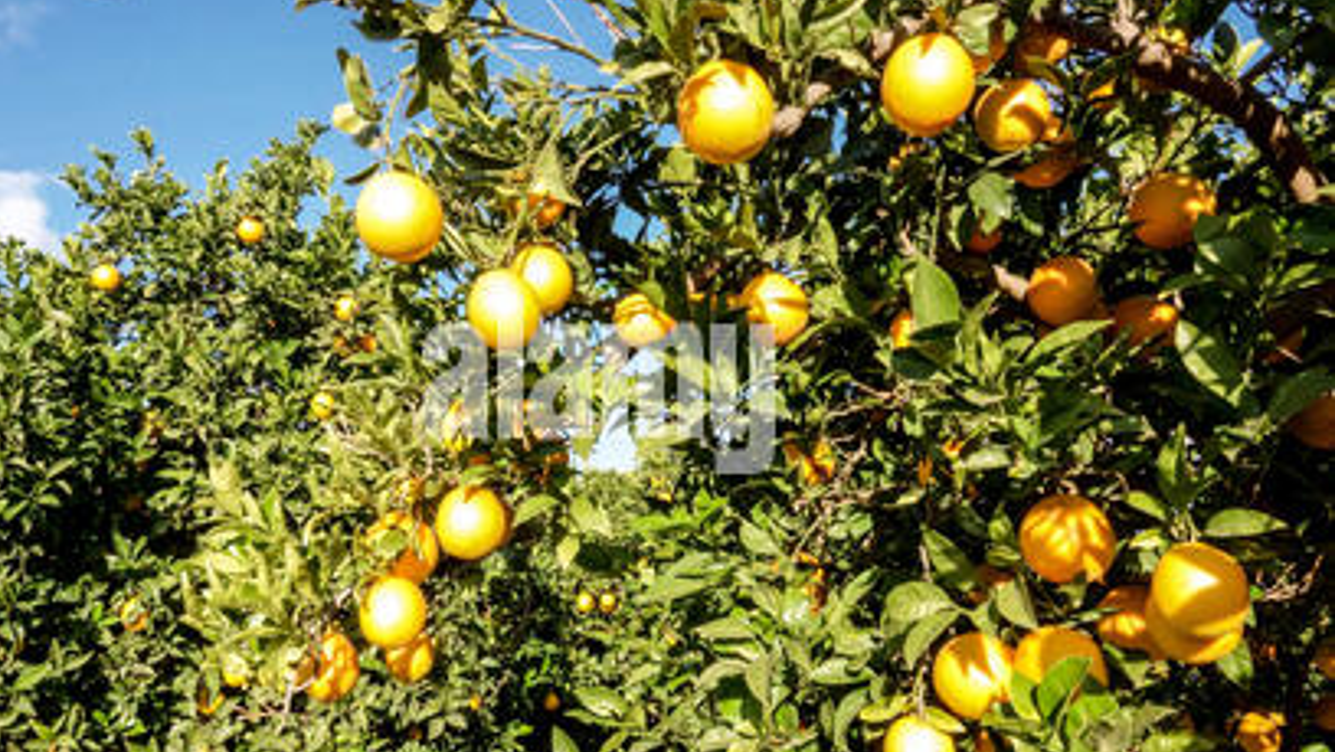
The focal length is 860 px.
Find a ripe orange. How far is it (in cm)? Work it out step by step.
Location: (724, 112)
Endpoints: (724, 60), (728, 161)
Span in the image = sqrt((728 - 724)^2 + (161 - 60)^2) = 101 px
Physical span: about 7.4 cm
Distance = focal length * physical span / span in the image = 860 * 7.4 / 101 = 63.0 cm
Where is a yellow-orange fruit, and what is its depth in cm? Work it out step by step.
Location: (927, 83)
Endpoints: (907, 132), (947, 37)
Span in the image = sqrt((947 - 907)^2 + (132 - 37)^2) = 103 px
Physical span: about 7.9 cm
Distance = focal length * physical span / span in the image = 860 * 7.9 / 103 = 66.0 cm
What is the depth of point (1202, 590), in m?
0.616
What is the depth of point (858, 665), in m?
0.761
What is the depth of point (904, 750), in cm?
73.8
